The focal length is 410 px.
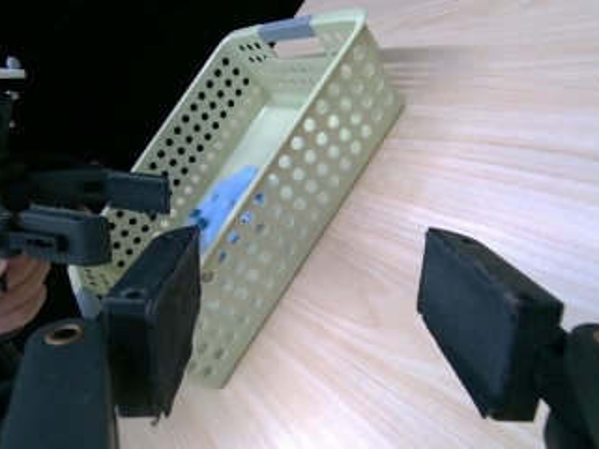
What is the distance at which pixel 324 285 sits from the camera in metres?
0.291

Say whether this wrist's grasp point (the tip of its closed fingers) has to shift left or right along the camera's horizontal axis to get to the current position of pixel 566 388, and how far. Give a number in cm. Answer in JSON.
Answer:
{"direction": "right", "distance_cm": 3.8}

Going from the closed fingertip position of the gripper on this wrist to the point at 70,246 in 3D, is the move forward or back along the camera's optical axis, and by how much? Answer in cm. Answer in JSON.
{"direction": "forward", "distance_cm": 6.2}

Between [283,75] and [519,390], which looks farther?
[283,75]

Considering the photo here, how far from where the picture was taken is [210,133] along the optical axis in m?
0.441

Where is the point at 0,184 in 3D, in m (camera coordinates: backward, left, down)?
(-0.221, 0.172, -0.023)

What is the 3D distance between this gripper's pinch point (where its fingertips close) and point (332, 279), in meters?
0.180

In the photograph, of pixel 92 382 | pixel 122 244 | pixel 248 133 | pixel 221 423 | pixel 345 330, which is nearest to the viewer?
pixel 92 382

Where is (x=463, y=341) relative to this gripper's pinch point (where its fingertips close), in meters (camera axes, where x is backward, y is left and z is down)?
(0.031, -0.031, 0.016)

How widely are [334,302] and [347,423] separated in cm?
7.6

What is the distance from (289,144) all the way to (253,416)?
0.183m

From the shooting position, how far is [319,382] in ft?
0.836

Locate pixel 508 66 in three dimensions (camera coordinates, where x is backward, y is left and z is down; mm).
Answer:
(-287, -142, -108)

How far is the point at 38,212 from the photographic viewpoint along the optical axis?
17.5cm

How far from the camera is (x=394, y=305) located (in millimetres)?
250

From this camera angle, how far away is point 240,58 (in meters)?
0.428

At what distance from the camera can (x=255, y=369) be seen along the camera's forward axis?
0.290 metres

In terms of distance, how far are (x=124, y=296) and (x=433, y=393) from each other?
0.191 meters

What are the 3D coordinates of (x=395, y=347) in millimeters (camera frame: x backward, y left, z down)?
(-237, -55, 70)

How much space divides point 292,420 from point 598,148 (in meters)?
0.230

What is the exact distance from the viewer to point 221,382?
29.5 cm

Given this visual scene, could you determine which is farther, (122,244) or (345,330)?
(122,244)

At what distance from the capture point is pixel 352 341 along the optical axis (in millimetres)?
255

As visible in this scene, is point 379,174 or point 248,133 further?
point 248,133

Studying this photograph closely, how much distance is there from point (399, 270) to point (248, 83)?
295 millimetres

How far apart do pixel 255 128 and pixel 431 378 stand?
12.95 inches

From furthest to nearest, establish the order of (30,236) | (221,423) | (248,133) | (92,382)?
(248,133)
(221,423)
(30,236)
(92,382)
